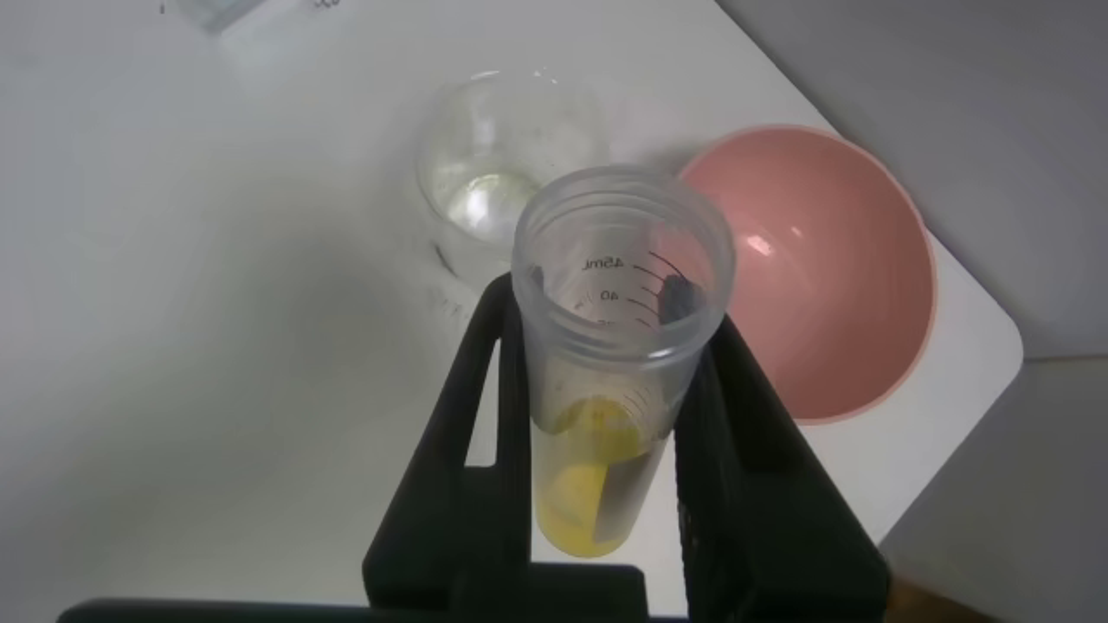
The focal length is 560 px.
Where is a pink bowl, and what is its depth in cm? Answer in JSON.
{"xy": [833, 300], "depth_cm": 32.8}
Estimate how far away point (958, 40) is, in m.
0.276
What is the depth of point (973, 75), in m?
0.282
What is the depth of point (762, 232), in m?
0.335
